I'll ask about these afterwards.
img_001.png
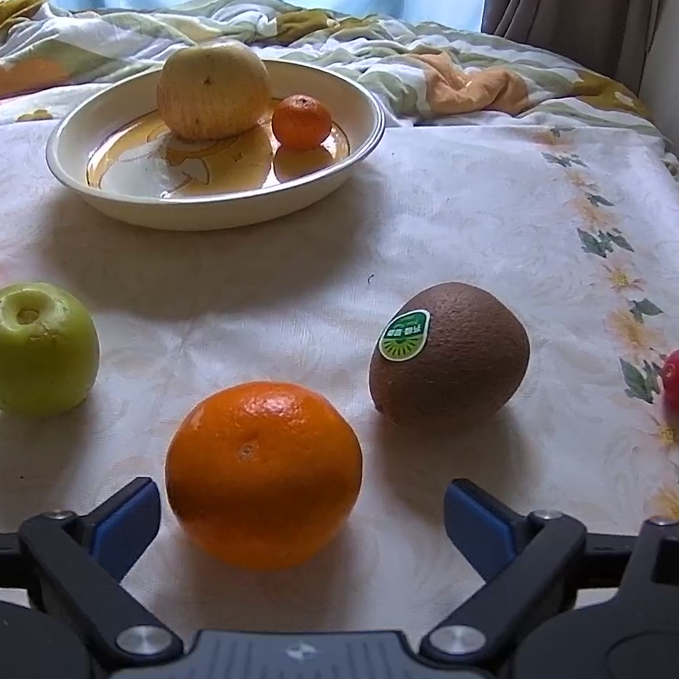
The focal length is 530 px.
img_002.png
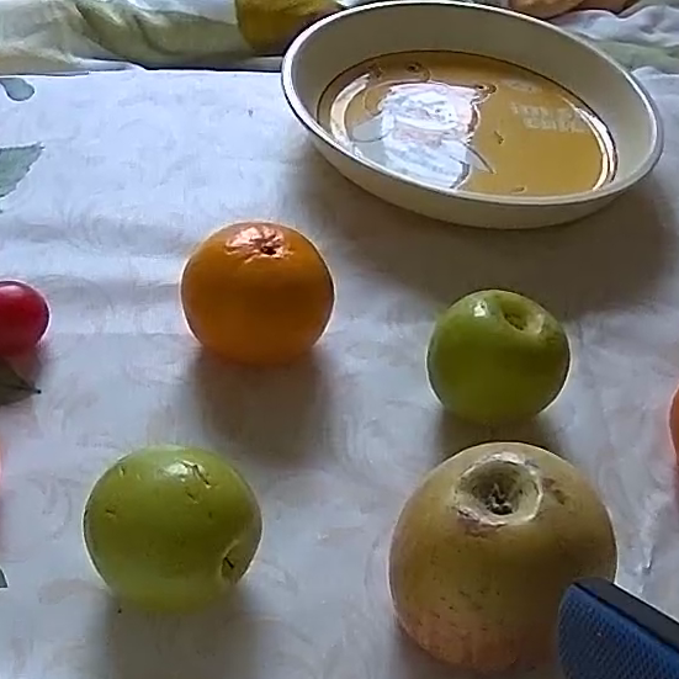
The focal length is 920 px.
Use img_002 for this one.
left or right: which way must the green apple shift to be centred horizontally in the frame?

Right.

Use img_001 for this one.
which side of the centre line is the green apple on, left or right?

Left.

